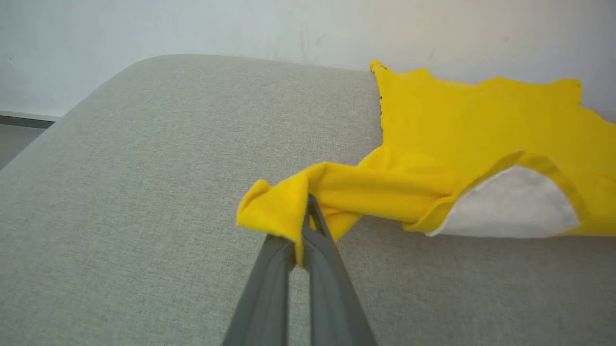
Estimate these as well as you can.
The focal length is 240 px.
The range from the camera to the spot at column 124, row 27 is 522 mm.
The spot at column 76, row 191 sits 203 mm from the camera.
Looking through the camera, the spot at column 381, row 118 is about 283 mm away.
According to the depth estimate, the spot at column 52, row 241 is 169 mm from the camera.
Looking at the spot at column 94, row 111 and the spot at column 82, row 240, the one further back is the spot at column 94, row 111.
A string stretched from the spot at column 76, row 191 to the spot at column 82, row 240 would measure 60 mm.
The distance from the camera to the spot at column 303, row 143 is 254 mm.
